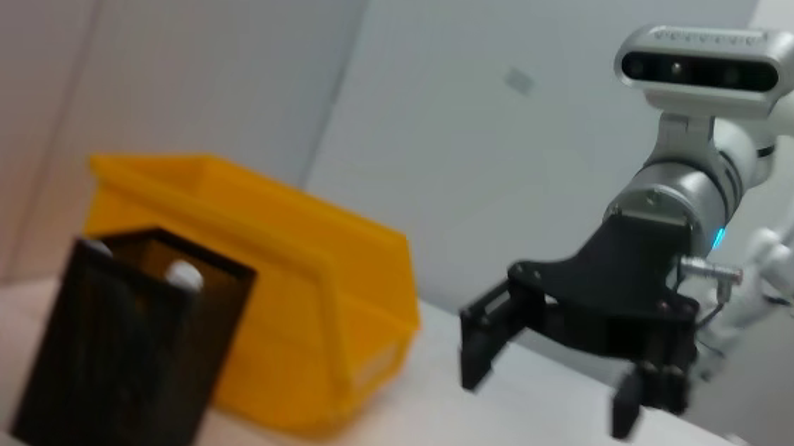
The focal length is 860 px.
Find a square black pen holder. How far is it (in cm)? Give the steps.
Pixel: (133, 352)
Edge pixels: (49, 322), (215, 384)
Size in pixels = sqrt((215 - 49)**2 + (384 - 322)**2) = 177 px
True size ~ 9.3 cm
Depth = focal length * true size / size in pixels = 860 * 9.3 / 177 = 45.2 cm
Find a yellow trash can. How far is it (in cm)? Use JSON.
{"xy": [330, 323], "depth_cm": 51.8}
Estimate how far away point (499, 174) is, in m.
0.949
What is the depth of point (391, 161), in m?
0.981
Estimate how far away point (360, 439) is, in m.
0.570
